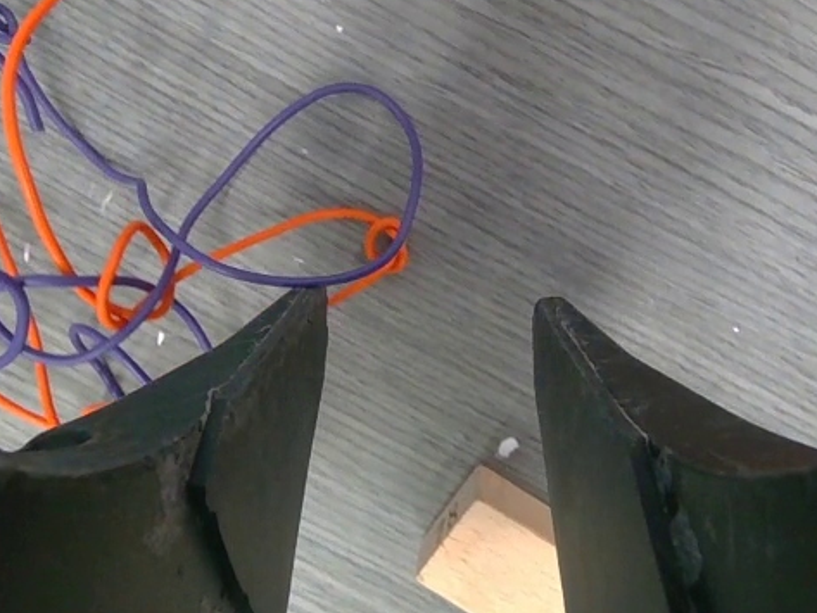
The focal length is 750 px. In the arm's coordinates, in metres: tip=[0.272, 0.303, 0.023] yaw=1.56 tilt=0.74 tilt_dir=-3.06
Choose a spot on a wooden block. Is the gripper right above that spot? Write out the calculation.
Wooden block: pixel (489, 558)
Spot straight below the gripper: (430, 297)
Error right in the image ≈ 0.013 m
Error up in the image ≈ -0.053 m
Image right, in the arm's axes = (cos(yaw), sin(yaw)) = (cos(1.56), sin(1.56)) = (0.011, 1.000)
Image up, in the arm's axes = (-sin(yaw), cos(yaw)) = (-1.000, 0.011)
Move = error right × image right + error up × image up = 0.013 × (0.011, 1.000) + (-0.053) × (-1.000, 0.011) = (0.053, 0.012) m
Target = tip + move = (0.272, 0.303) + (0.053, 0.012) = (0.325, 0.315) m
Length of the move = √(0.053² + 0.012²) = 0.054 m
Lined up (within 0.02 m)? 0.054 ≥ 0.02, so no
